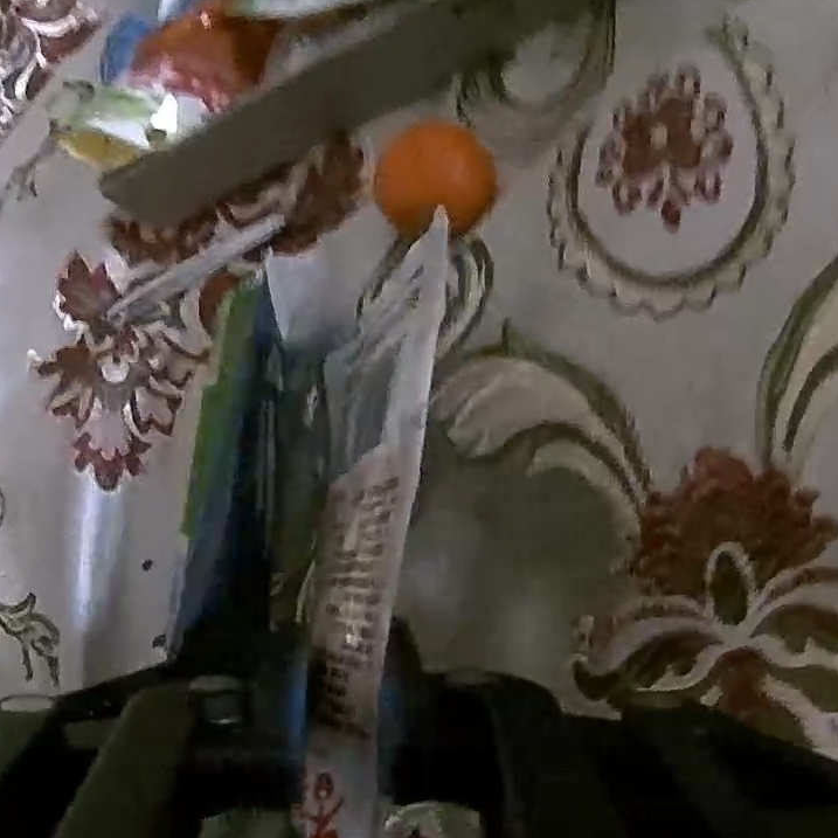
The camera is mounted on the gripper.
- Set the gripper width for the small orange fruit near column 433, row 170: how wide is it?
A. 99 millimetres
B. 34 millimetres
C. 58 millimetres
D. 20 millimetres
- B
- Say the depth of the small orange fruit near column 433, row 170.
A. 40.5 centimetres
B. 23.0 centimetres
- B
